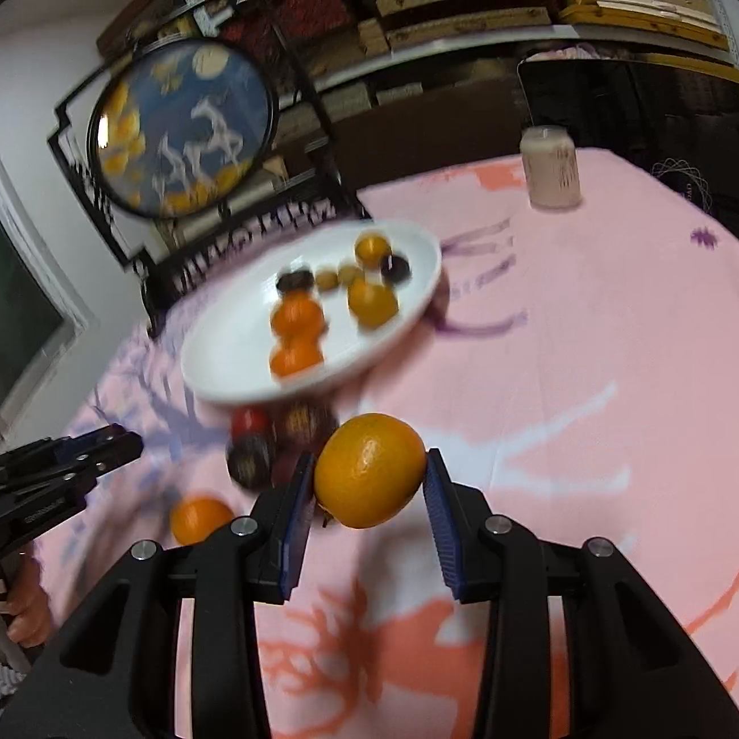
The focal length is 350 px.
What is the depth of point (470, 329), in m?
0.240
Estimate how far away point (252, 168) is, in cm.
43.4
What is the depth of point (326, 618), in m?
0.137
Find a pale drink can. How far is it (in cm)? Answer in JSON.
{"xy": [552, 168], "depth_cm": 28.9}
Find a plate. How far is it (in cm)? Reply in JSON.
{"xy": [229, 352], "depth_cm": 32.7}
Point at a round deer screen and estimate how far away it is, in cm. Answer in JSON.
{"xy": [181, 128], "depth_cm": 36.1}
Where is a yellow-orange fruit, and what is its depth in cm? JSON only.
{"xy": [370, 469], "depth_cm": 10.3}
